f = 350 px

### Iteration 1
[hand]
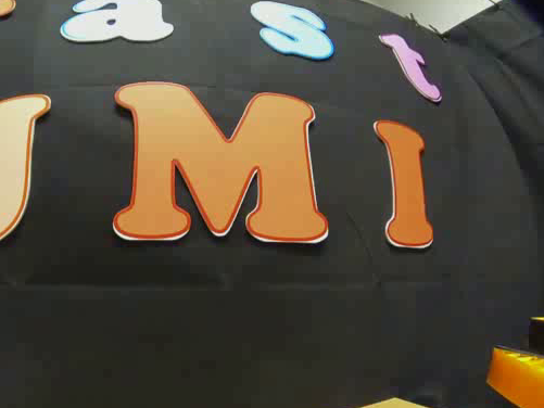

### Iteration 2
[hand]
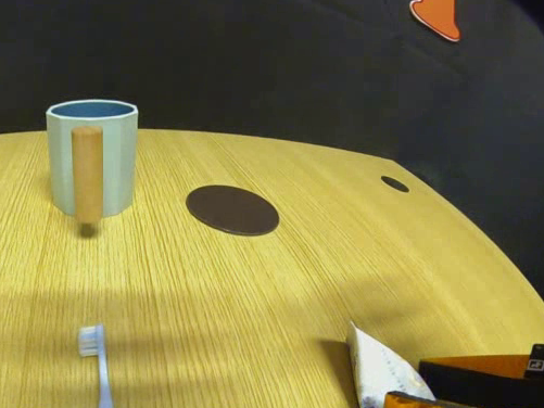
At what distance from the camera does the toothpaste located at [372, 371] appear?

approximately 7.2 inches

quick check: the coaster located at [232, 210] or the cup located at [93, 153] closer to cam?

the cup

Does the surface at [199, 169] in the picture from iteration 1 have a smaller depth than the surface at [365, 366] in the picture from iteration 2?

no


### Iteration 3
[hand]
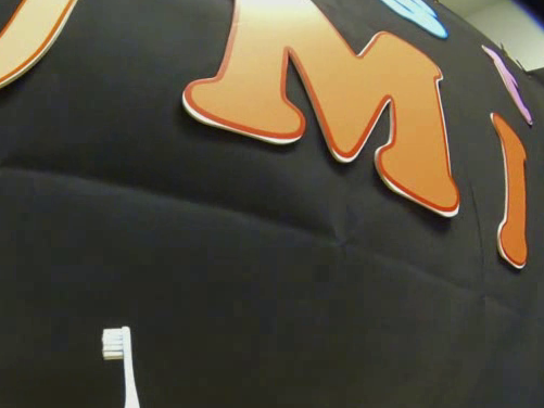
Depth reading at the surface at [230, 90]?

approximately 13.3 inches

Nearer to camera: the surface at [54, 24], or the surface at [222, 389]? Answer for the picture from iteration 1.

the surface at [222, 389]

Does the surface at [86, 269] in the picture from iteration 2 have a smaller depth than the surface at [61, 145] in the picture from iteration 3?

yes

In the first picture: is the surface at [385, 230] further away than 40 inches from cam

no

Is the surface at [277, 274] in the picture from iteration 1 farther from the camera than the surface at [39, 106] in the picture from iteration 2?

yes

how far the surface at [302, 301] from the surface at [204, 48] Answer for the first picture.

approximately 22.4 inches

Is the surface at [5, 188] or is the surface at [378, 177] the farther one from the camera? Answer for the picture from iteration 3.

the surface at [378, 177]

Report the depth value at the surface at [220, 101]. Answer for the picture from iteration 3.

approximately 13.0 inches

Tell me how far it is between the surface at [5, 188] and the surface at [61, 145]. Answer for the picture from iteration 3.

approximately 2.7 inches

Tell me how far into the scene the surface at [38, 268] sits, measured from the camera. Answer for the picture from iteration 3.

approximately 9.5 inches

